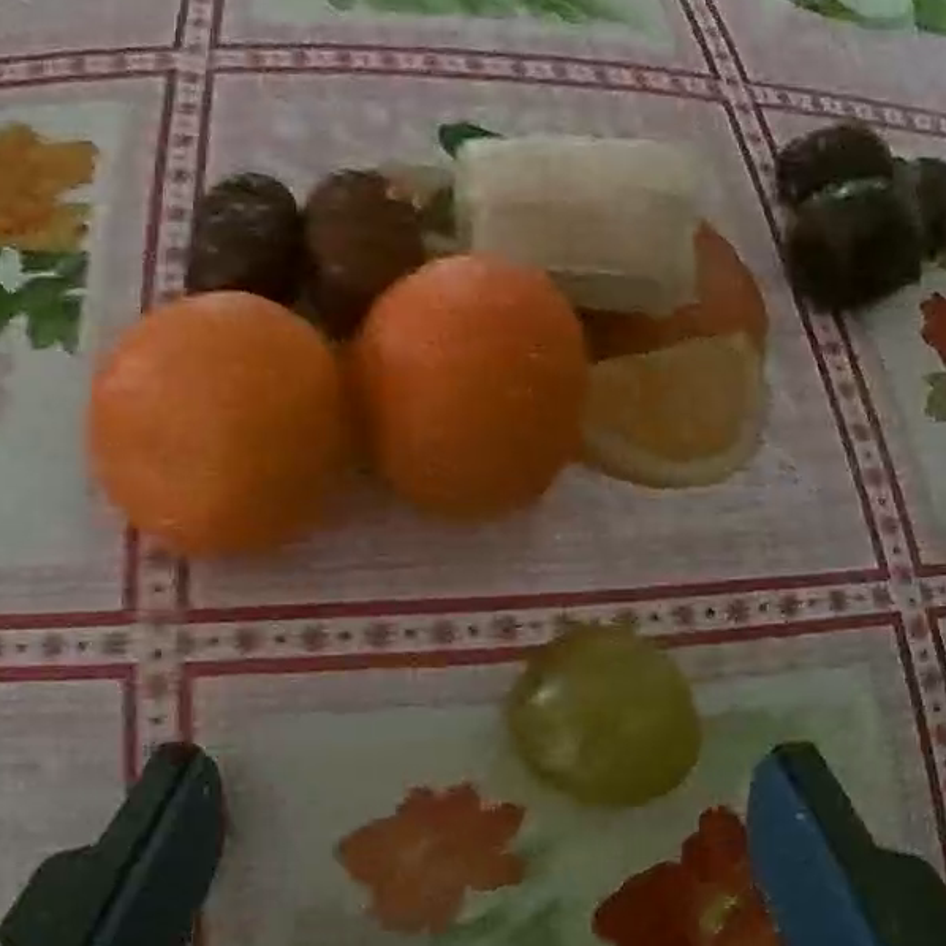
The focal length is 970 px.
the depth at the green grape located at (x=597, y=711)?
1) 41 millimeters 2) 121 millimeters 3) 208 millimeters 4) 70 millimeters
2
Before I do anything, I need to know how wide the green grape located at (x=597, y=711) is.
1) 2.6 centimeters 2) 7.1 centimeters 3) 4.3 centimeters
1
